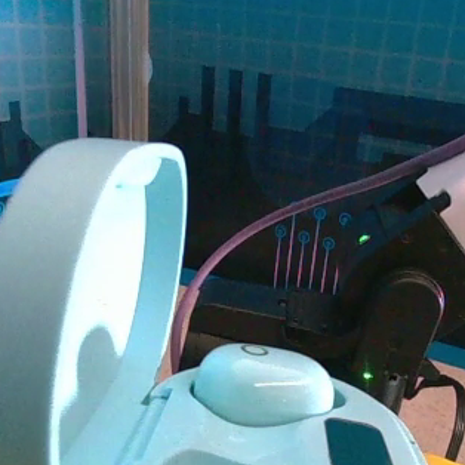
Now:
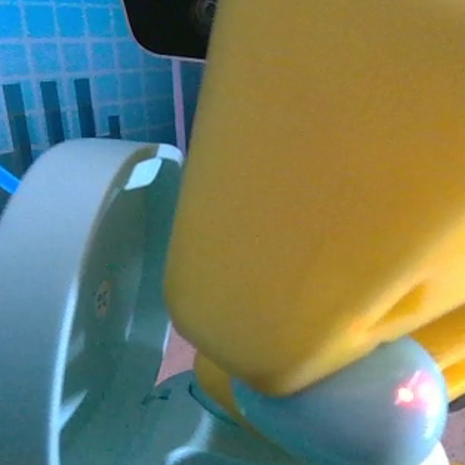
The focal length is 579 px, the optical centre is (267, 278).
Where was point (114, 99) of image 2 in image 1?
[15, 86]
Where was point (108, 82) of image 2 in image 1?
[10, 68]
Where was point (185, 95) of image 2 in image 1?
[90, 84]
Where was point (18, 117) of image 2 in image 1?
out of view
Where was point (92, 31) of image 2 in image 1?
out of view
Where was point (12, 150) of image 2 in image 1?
out of view
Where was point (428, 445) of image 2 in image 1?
moved
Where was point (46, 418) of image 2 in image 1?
moved
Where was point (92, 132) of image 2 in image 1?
out of view
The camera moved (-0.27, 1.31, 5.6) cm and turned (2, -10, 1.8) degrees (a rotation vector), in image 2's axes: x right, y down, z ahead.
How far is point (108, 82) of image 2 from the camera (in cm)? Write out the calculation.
Match in image 1: (10, 68)
Lens distortion: small
With the camera's turn undone = (10, 68) rotated by (-2, 10, -1.8) degrees = (120, 108)
Disparity in y = 108 − 82 = 26 px
Pixels from centre = 108 − 278 = -170 px
Depth = (focal length × move down − pixels from centre × move ahead) / disparity = (579 × 1.31 − (-170) × 5.6) / 26 = (758.49 − (-952)) / 26 = 1710.49 / 26 = 65.8 cm
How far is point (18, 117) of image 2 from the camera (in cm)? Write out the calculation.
Match in image 1: out of view, so can't triangulate
Depth by eye ≈ 59.0 cm
